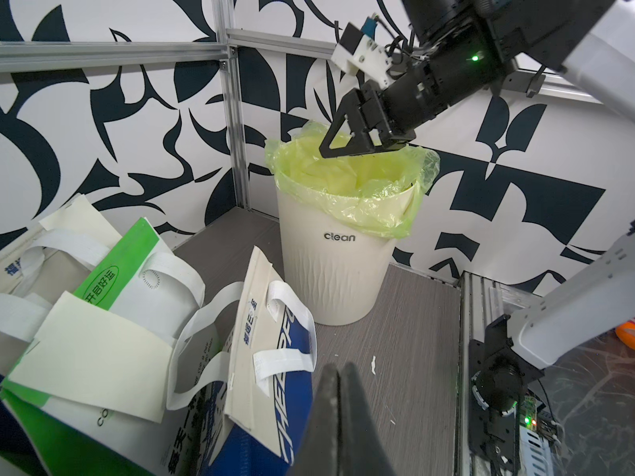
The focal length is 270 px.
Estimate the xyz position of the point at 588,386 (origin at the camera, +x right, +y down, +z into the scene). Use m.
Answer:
(0.519, 0.266, 0.481)

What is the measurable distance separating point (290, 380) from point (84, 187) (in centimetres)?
50.5

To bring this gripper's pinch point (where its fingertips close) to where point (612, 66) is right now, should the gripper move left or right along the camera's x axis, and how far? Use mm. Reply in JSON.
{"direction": "right", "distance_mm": 234}

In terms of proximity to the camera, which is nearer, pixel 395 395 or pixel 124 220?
pixel 395 395

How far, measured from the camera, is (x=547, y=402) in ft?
1.504

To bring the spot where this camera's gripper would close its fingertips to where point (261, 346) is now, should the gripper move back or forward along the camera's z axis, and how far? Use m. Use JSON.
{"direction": "forward", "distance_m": 0.193}

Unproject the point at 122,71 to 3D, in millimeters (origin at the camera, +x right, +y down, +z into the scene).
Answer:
(-362, -291, 513)

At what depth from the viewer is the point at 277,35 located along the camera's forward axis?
0.610m

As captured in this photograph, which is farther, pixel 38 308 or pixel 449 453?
pixel 449 453

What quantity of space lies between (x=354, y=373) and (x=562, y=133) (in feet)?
2.144

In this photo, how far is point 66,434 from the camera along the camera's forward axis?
9.18 inches

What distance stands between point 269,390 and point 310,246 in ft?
0.716

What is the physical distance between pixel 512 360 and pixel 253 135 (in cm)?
78.5

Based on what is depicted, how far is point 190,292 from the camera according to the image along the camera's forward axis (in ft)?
1.199

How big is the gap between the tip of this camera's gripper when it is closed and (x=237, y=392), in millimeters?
157

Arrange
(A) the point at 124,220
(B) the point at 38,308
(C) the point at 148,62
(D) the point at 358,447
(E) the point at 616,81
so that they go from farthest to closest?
(A) the point at 124,220 → (C) the point at 148,62 → (B) the point at 38,308 → (E) the point at 616,81 → (D) the point at 358,447

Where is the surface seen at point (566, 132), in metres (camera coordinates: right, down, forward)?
(0.485, -0.192, 0.478)

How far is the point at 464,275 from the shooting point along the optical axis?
71.6 cm

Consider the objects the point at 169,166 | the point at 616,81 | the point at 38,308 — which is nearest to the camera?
the point at 616,81

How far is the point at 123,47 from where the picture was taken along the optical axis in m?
0.479

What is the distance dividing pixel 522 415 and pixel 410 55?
55.5 centimetres

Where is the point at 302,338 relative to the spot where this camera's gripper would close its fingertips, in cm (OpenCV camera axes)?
(-2.6, 8.4, 28.3)

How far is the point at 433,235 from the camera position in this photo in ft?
2.308

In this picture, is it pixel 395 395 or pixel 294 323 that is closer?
pixel 294 323

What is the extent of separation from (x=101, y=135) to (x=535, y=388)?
3.024 feet

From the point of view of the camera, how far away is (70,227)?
1.141ft

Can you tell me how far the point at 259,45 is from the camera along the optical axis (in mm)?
631
